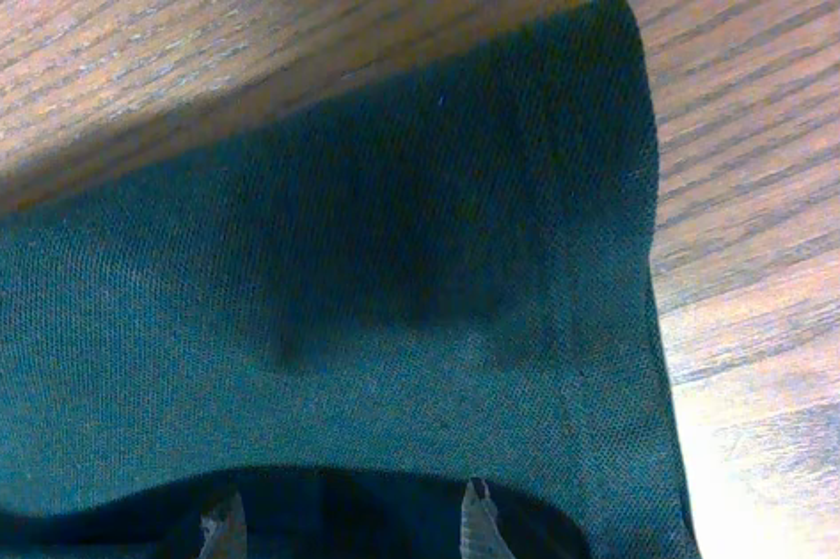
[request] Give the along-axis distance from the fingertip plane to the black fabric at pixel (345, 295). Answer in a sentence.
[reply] The approach-axis offset between the TCP and the black fabric at pixel (345, 295) is 4.0 centimeters.
